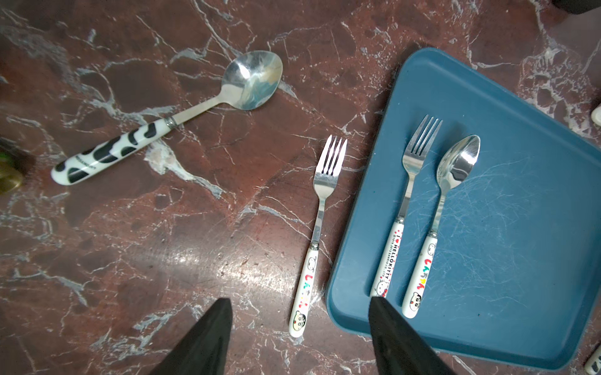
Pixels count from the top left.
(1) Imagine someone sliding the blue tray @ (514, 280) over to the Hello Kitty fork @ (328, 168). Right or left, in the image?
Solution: left
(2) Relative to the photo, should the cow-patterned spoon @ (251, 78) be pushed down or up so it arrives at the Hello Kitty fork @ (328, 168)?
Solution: down
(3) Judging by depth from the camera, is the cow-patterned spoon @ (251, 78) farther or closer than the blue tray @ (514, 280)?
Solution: closer
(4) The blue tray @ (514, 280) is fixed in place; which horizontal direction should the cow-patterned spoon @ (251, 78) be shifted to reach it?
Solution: right
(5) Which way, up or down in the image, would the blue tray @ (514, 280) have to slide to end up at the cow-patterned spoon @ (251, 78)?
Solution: up
